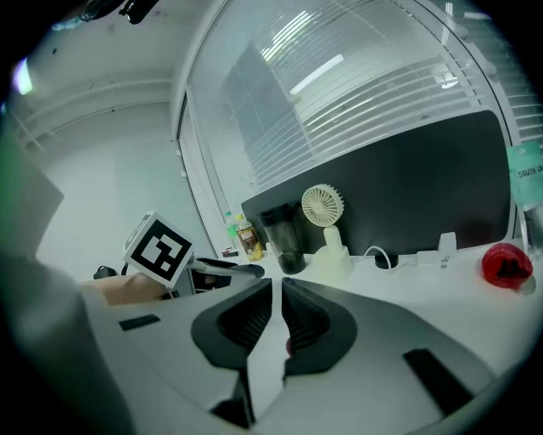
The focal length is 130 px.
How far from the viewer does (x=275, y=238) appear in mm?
340

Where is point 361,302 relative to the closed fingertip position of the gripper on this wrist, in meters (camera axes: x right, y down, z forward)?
(0.057, -0.003, -0.048)

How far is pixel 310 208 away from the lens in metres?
0.276

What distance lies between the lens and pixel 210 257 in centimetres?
158.5

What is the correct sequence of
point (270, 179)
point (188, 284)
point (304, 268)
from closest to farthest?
point (188, 284)
point (304, 268)
point (270, 179)

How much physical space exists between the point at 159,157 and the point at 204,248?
1357 millimetres

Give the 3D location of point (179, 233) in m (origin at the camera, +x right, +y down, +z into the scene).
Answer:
(-0.109, 0.019, 0.129)

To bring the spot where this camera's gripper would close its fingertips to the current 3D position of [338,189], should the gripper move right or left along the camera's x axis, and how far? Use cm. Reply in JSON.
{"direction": "right", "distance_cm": 14.8}

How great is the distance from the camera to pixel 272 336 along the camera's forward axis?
0.569 feet

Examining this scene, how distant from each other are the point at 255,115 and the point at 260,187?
31.2cm

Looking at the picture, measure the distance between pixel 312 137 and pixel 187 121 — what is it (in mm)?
1740

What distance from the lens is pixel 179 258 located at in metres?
0.123

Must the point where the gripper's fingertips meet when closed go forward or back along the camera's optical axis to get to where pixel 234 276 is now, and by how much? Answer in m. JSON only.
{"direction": "forward", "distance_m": 0.072}

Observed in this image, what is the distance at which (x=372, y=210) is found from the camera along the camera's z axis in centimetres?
22.6

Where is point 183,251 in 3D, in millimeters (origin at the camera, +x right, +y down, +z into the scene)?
(-104, 40, 127)

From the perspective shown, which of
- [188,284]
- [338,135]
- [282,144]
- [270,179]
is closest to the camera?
[188,284]

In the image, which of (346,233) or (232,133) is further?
(232,133)

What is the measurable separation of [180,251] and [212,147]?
0.891m

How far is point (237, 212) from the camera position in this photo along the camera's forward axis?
76.9cm

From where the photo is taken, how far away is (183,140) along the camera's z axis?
58.62 inches

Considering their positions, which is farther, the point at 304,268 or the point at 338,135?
the point at 304,268

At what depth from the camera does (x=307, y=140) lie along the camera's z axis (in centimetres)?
34.2

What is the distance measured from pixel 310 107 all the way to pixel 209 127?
761 millimetres

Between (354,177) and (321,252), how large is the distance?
0.610 feet

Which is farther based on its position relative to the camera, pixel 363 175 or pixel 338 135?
pixel 338 135

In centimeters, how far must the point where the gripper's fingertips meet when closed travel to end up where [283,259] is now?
25.1

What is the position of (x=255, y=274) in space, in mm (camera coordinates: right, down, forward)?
(-32, 103, 215)
